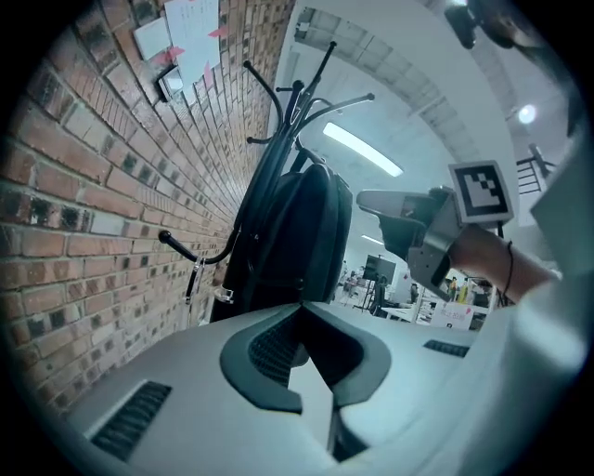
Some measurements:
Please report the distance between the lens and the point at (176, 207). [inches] 20.3 in
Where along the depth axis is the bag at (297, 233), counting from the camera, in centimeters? 22.2 cm
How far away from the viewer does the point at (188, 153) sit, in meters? 0.446 m
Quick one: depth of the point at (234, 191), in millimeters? 1277 mm
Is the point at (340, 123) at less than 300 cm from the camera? yes
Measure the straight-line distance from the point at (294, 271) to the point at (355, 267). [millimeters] 4303 mm
